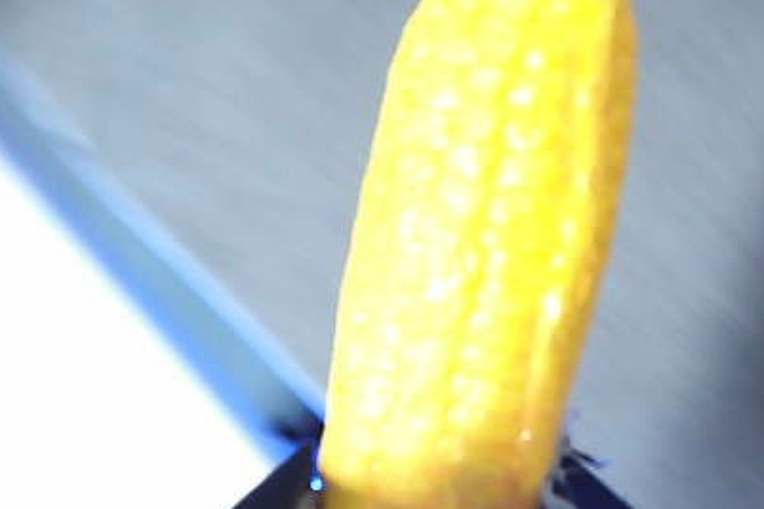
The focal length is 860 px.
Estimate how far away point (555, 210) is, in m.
0.113
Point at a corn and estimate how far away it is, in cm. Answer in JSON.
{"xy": [475, 285], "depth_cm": 11.4}
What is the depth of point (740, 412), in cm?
24.5
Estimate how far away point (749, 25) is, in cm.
24.7
